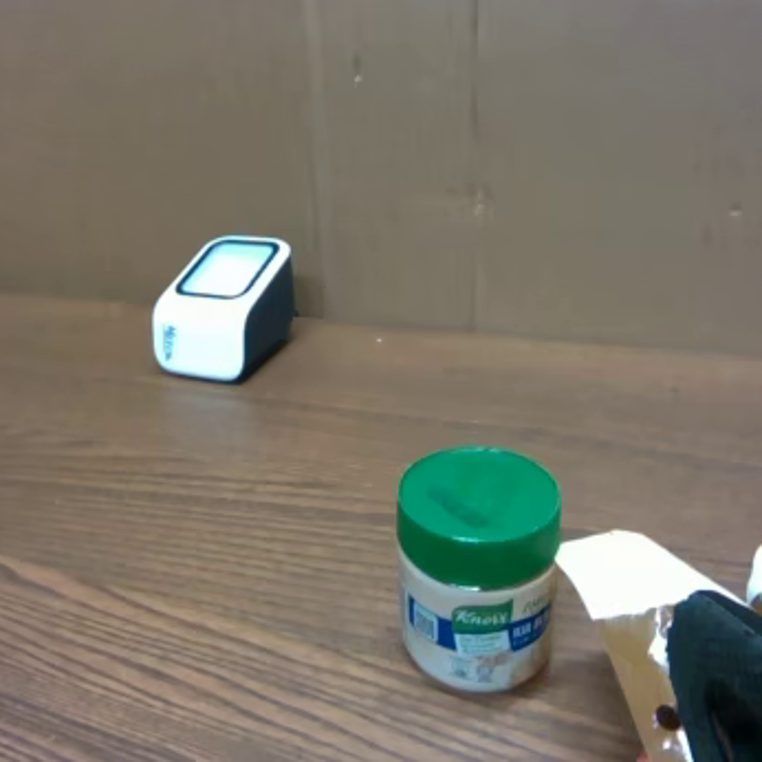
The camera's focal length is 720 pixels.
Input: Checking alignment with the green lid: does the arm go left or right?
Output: Right
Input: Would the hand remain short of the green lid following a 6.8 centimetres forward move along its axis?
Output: Yes
